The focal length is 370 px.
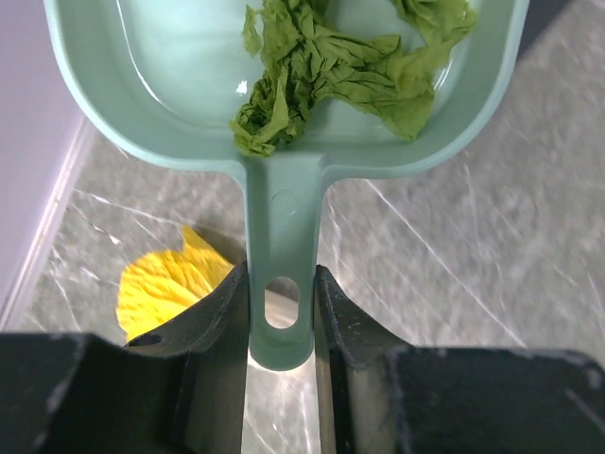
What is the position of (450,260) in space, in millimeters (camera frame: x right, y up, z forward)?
(155, -32, 383)

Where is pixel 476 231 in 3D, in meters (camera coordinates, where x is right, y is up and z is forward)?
(0.180, -0.002, 0.377)

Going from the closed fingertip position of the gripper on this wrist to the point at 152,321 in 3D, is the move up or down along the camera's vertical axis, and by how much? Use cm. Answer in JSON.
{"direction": "down", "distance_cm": 6.9}

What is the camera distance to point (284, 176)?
127 mm

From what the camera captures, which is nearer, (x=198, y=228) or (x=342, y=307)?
(x=342, y=307)

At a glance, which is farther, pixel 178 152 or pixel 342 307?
pixel 178 152

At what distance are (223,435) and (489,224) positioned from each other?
361 mm

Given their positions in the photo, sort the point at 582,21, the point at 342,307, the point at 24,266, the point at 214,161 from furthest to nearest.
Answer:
1. the point at 24,266
2. the point at 582,21
3. the point at 214,161
4. the point at 342,307

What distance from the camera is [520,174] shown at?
1.206 feet

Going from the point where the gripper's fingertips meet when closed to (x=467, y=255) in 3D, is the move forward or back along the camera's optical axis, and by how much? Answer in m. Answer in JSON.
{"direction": "forward", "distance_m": 0.230}

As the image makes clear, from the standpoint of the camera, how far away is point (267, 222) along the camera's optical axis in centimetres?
13.0

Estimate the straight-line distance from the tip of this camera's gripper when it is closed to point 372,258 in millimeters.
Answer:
267

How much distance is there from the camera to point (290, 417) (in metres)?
0.423

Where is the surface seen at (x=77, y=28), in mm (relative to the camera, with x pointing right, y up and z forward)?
(-68, 61, 111)

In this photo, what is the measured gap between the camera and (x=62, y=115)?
0.472 meters

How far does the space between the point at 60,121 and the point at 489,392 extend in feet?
1.870

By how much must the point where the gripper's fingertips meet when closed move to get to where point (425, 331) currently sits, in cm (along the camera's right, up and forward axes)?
(13.7, -9.0, 23.9)

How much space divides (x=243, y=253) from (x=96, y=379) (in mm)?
403

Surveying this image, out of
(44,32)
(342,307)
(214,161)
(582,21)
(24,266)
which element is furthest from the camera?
(24,266)

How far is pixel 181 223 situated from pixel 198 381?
41.7 cm

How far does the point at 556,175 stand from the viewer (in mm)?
360

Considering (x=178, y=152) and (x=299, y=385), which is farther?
(x=299, y=385)

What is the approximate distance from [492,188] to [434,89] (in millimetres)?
279

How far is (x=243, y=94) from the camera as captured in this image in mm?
137

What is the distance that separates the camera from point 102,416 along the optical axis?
0.128ft

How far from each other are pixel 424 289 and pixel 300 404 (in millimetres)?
192

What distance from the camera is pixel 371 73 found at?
0.438 feet
